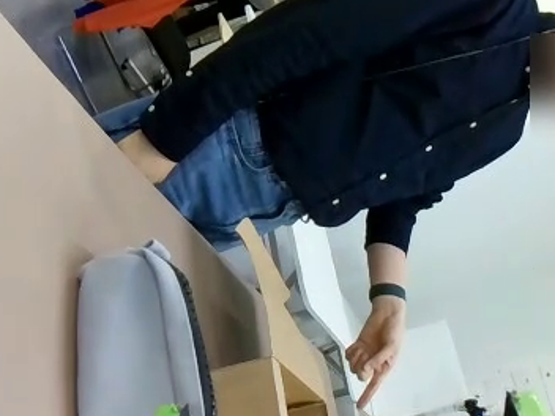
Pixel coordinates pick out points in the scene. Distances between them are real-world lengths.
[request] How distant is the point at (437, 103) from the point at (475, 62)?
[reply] approx. 81 millimetres
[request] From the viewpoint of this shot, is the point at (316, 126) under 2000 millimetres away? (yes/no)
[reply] yes
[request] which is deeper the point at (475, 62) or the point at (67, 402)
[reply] the point at (475, 62)
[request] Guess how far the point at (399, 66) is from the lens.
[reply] approx. 772 millimetres
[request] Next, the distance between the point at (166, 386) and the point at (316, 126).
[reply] approx. 519 millimetres
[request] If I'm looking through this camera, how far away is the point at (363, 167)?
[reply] approx. 856 millimetres
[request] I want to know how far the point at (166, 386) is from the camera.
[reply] approx. 388 millimetres
